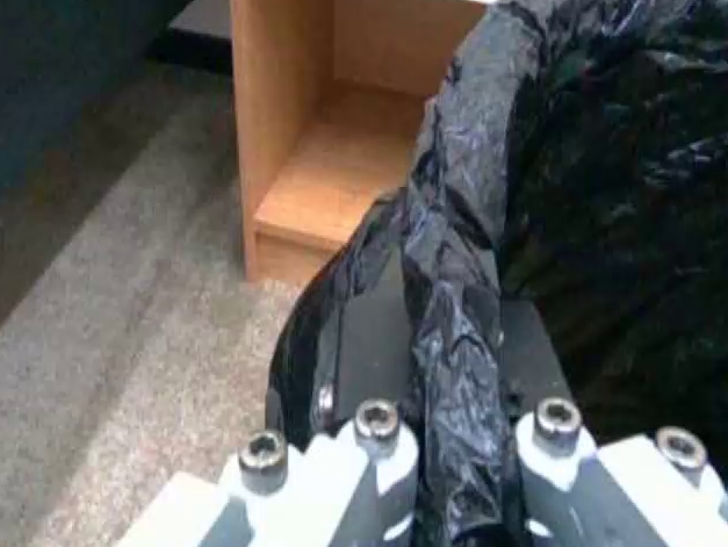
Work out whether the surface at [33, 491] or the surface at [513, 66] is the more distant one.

the surface at [33, 491]

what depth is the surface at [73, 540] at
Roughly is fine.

~461 mm

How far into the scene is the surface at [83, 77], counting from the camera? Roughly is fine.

~494 mm

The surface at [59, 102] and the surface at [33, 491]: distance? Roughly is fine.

~248 mm

